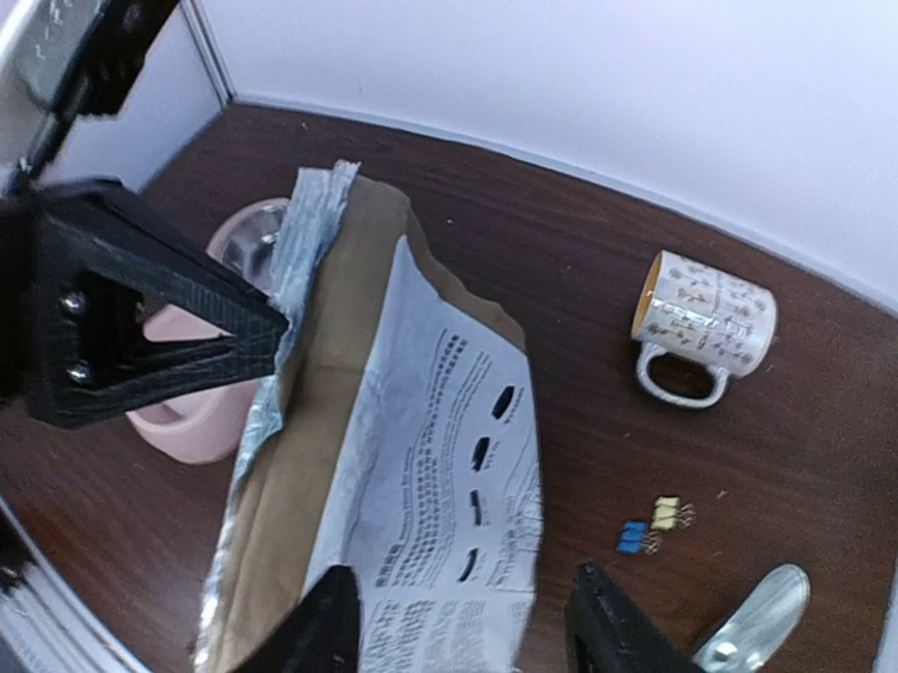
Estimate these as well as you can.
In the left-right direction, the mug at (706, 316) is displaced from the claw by 20.9 centimetres right.
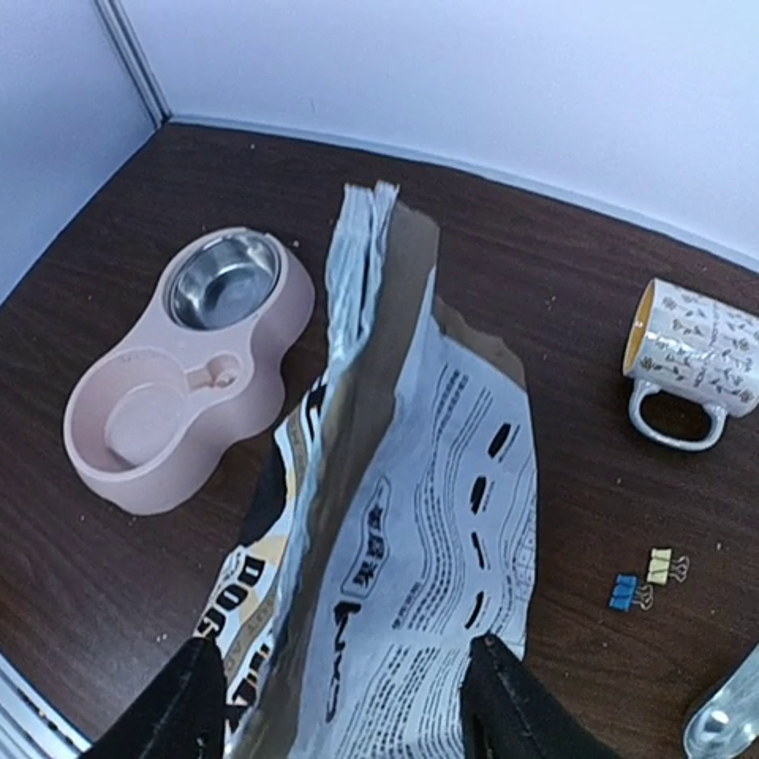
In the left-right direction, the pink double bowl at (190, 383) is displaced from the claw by 12.8 centimetres left.
